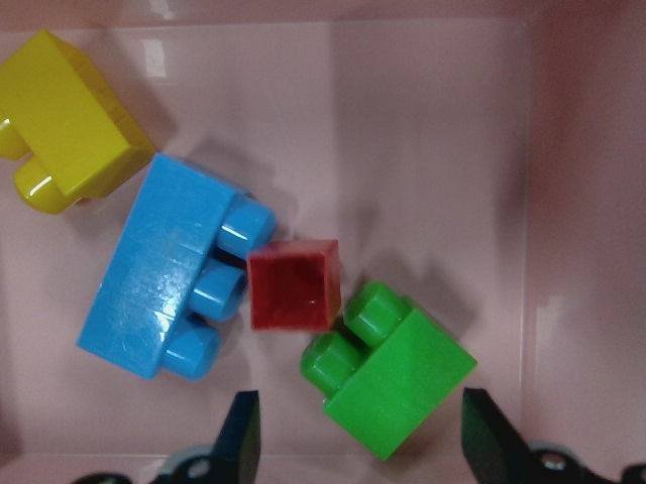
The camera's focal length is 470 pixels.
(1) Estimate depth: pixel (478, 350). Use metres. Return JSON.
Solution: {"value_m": 0.240}
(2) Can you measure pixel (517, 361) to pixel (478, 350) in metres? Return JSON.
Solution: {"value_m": 0.020}
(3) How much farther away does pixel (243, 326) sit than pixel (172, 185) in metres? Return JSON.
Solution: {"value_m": 0.041}
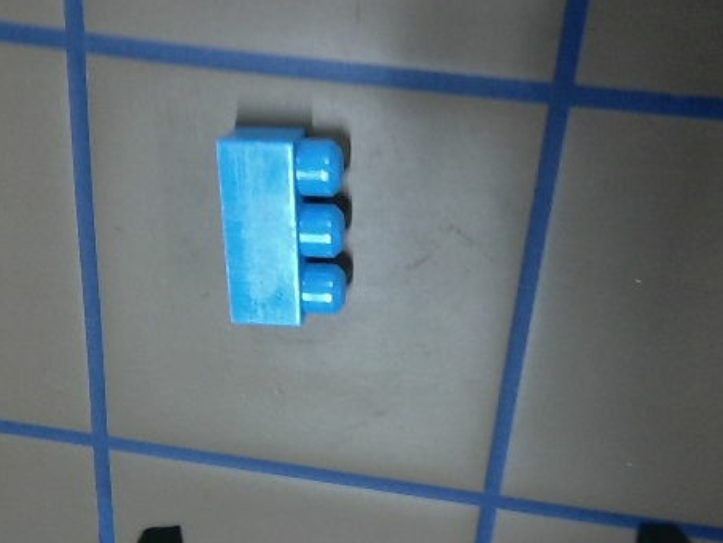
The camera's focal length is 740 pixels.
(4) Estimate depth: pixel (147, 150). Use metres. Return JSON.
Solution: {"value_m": 0.382}
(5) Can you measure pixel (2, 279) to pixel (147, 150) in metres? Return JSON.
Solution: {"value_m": 0.123}
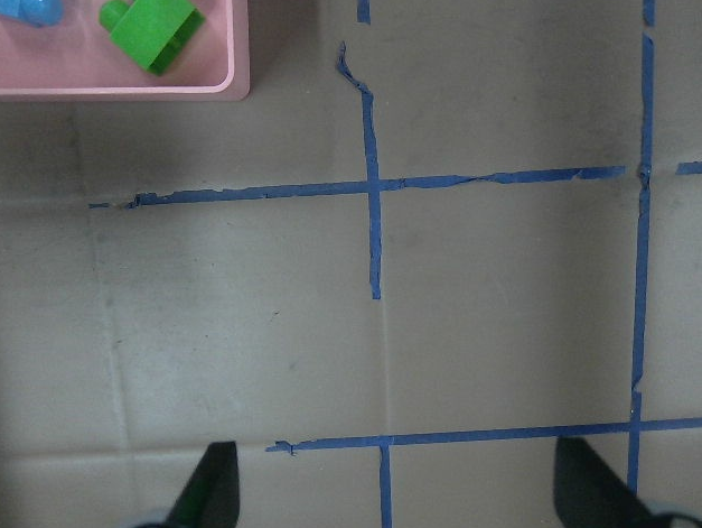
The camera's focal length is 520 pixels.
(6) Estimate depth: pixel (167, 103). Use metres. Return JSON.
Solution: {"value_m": 0.445}
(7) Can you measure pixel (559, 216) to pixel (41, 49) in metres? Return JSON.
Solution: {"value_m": 0.464}
